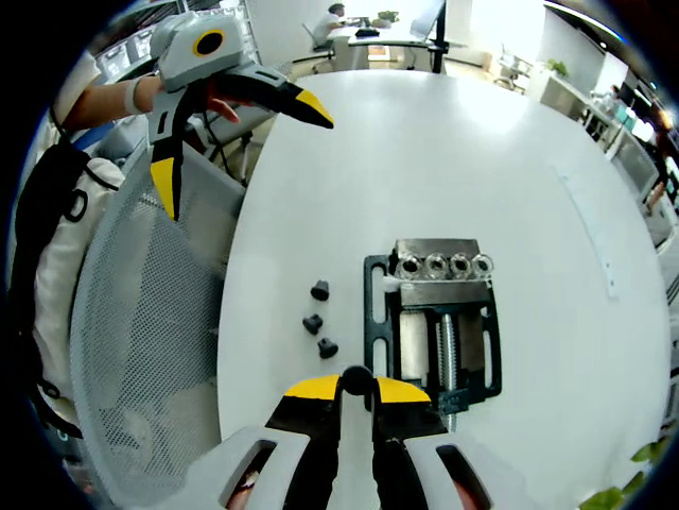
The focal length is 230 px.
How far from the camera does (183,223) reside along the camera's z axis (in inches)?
9.15

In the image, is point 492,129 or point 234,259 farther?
point 492,129

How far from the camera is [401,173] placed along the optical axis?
281 mm

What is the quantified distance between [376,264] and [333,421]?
0.175 meters

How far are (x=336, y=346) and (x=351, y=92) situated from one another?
52.1cm

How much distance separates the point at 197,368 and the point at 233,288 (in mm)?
112

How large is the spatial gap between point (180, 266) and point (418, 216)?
0.301m

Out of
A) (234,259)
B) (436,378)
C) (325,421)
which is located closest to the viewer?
(325,421)

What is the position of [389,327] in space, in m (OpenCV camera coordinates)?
(0.036, 0.052, 0.202)

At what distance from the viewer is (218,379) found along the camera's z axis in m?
0.196

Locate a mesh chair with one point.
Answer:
(139, 371)

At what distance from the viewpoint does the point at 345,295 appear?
22.3cm

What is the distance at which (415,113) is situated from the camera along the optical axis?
35.0 cm

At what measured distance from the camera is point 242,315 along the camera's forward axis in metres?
0.222

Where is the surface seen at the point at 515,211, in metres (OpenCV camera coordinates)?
(0.232, -0.083, 0.249)

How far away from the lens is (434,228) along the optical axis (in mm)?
245

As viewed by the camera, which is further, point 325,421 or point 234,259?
point 234,259

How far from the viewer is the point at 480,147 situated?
0.304m
